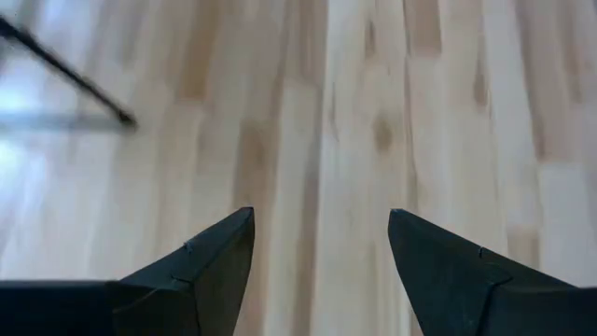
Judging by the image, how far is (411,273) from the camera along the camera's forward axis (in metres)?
0.09

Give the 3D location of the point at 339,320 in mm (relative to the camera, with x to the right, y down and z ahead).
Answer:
(35, 135, 270)

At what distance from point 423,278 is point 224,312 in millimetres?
54

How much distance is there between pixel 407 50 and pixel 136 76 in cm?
30.6

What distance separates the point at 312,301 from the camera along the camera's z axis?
0.28 m

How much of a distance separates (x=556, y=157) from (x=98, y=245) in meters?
0.46

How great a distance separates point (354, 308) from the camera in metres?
0.27

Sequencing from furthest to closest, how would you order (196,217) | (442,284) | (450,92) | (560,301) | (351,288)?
1. (450,92)
2. (196,217)
3. (351,288)
4. (442,284)
5. (560,301)

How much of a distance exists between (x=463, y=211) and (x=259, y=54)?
0.886 feet

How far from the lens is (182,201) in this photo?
0.30 meters

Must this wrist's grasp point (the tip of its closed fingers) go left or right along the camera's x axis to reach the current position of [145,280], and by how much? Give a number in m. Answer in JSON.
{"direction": "left", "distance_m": 0.040}

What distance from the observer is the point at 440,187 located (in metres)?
0.30

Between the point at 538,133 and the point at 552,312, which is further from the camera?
the point at 538,133

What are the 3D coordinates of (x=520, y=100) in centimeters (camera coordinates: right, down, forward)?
(23.5, -7.4, 31.8)

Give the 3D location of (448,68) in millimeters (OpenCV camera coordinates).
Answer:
(162, -112, 330)

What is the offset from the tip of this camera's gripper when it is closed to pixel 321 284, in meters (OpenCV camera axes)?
(0.009, 0.086, 0.168)

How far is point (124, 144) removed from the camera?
1.044 ft

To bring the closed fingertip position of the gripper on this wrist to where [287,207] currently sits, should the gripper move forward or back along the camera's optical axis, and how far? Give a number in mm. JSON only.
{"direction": "forward", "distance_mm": 187}

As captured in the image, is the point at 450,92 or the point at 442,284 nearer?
the point at 442,284

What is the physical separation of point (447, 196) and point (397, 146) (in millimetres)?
69

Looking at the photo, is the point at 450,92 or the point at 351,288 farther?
the point at 450,92

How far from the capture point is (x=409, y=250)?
0.299ft

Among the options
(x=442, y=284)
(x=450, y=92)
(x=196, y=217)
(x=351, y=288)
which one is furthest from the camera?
(x=450, y=92)

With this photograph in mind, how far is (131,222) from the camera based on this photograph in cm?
29.7

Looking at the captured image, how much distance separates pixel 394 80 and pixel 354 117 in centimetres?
6.2

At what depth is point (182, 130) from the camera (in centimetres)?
32.1

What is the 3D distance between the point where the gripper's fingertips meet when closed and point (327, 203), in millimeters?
188
